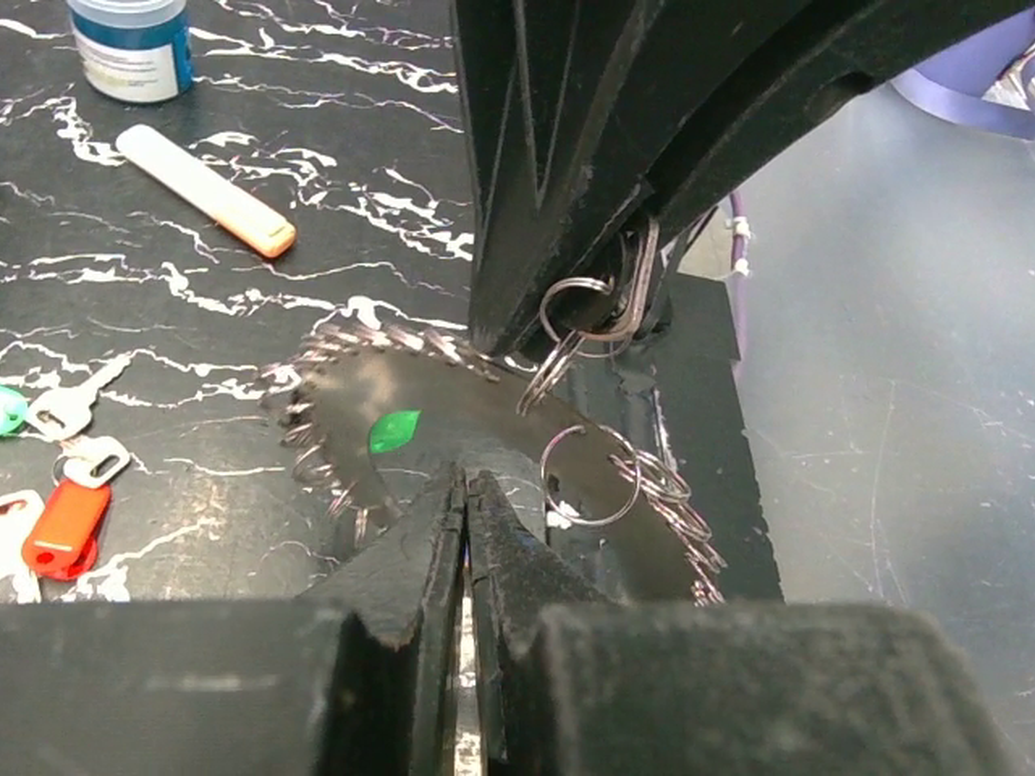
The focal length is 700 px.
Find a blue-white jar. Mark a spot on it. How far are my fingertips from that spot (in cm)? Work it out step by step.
Where the fingertips would meet: pixel (464, 478), depth ≈ 14.9 cm
Blue-white jar: pixel (143, 44), depth ≈ 39.9 cm
Ahead = object depth - fingertip depth = 39.9 - 14.9 = 25.0 cm
Right of the fingertips ≈ -18.9 cm
Down from the fingertips ≈ -22.0 cm
Total distance = √(ahead² + right² + down²) = √(25.0² + (-18.9)² + (-22.0)²) = 38.3 cm
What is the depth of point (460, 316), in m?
0.404
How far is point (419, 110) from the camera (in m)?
0.488
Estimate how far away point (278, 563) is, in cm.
31.0
